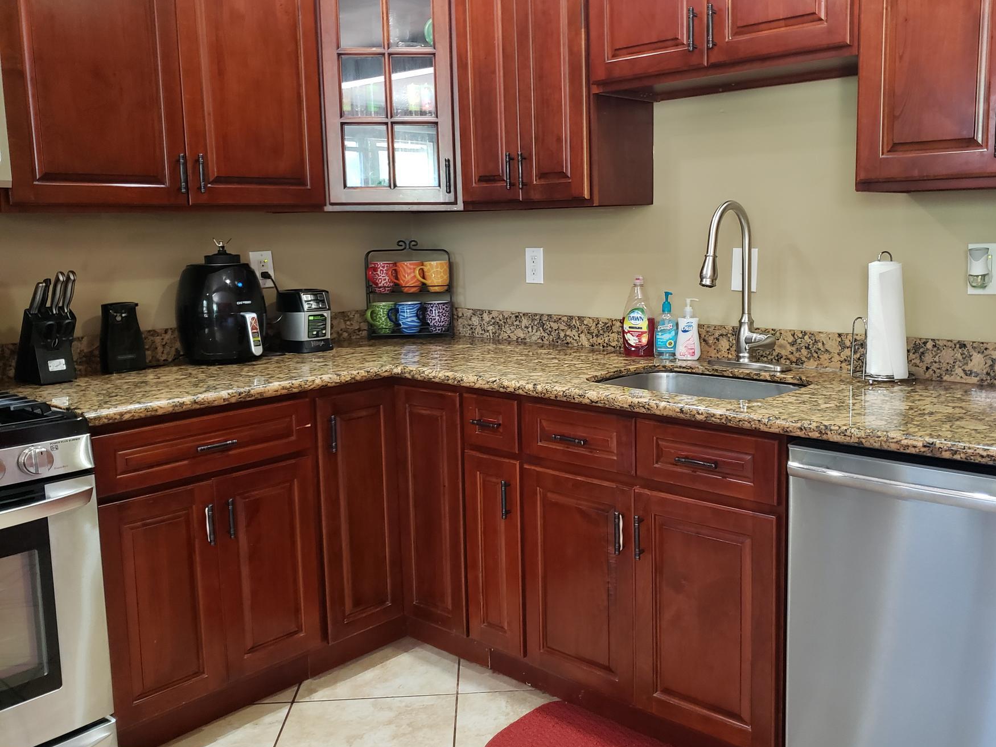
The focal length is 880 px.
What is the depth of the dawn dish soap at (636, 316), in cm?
272.3
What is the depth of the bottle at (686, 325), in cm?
263.1
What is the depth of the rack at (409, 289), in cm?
323.8
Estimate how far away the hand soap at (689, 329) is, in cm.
263.1
